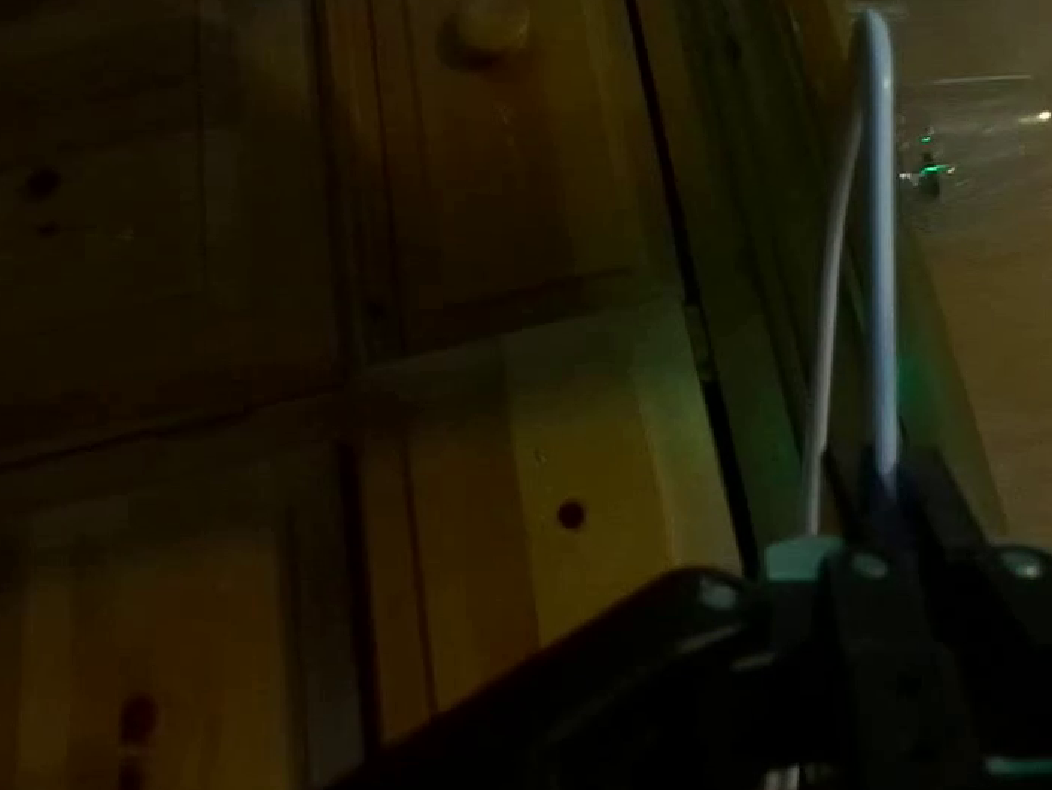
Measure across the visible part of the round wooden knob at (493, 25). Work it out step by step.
Actual size: about 4.4 cm
Opposite edges: (453, 25), (529, 25)
Size in pixels = 529 - 453 = 76 px
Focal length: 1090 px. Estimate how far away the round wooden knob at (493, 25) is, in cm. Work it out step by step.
Distance from the camera = focal length * actual size / size in pixels = 1090 * 4.4 / 76 = 63.1 cm
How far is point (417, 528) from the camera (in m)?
0.46
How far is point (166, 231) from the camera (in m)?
0.64
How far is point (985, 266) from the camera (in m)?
0.93
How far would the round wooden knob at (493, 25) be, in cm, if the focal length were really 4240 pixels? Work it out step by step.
Distance from the camera = focal length * actual size / size in pixels = 4240 * 4.4 / 76 = 245.5 cm
